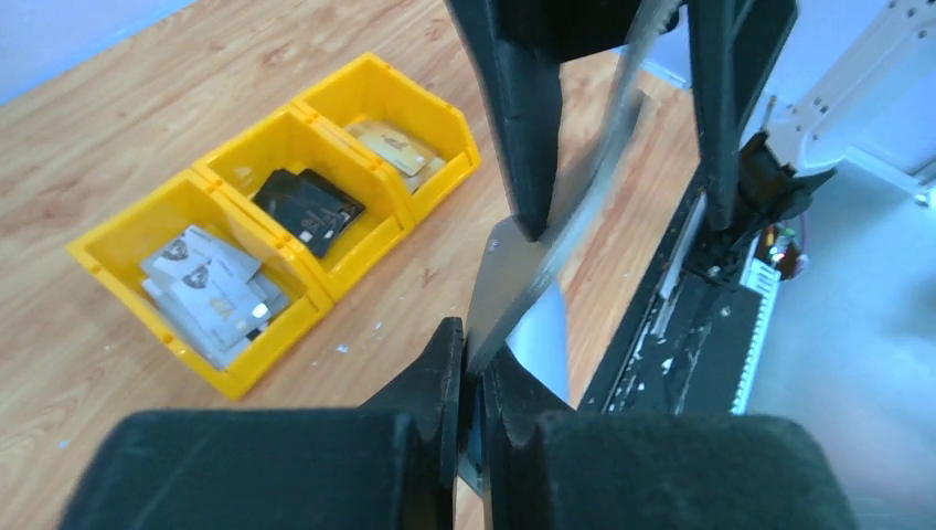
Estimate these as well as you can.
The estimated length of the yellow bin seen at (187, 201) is 18.2 cm.
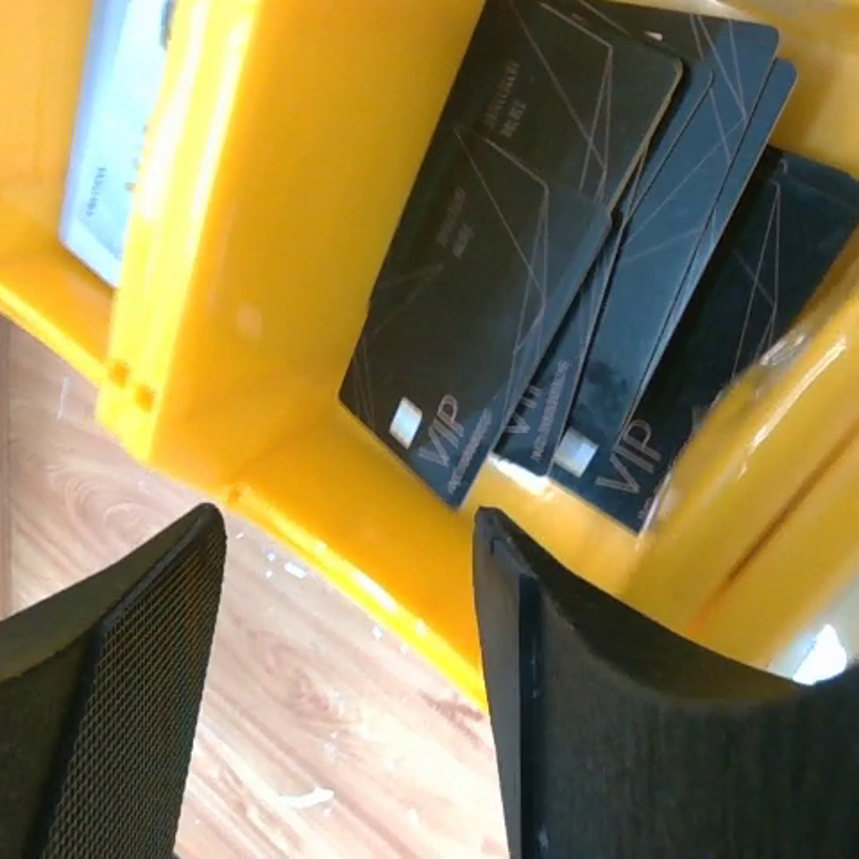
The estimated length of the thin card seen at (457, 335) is 8.2 cm.
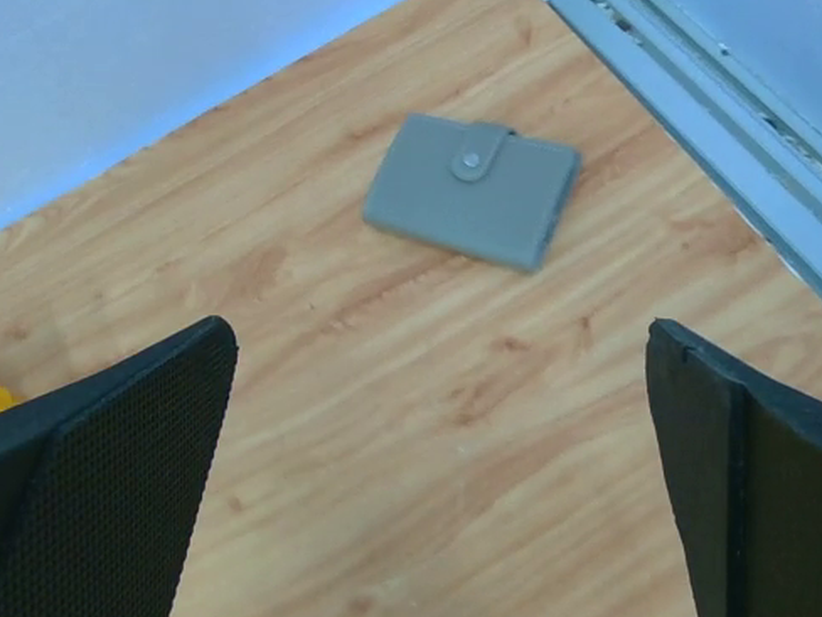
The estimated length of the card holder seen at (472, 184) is 10.9 cm.
